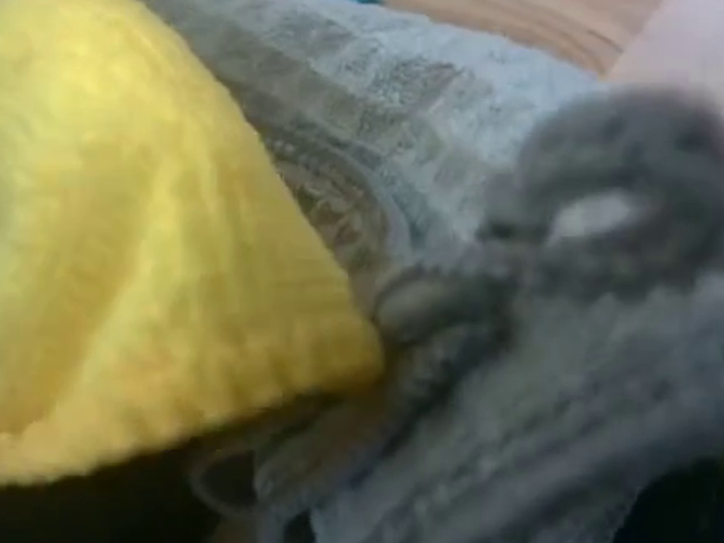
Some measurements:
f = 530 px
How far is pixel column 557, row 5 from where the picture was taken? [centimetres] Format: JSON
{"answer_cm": 10.4}
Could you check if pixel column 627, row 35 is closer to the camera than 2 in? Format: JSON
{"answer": false}
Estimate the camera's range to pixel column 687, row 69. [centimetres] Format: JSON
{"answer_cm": 9.5}
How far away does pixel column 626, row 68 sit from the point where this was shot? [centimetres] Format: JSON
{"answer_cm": 9.9}
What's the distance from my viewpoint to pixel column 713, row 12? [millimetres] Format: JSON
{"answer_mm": 93}
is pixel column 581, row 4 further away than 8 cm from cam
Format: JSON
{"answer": true}
